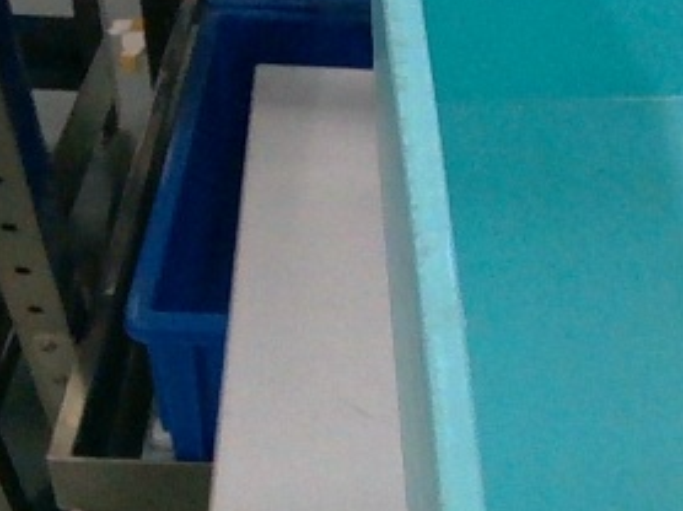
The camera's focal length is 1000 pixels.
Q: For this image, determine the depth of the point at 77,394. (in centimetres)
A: 94.7 centimetres.
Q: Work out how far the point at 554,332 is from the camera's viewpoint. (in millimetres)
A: 200 millimetres.
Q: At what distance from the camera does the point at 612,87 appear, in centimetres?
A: 22.2 centimetres.
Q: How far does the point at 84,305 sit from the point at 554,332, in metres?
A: 0.761 metres.
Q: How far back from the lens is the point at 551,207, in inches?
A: 8.4 inches.
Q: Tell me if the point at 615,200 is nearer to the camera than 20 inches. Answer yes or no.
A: Yes.
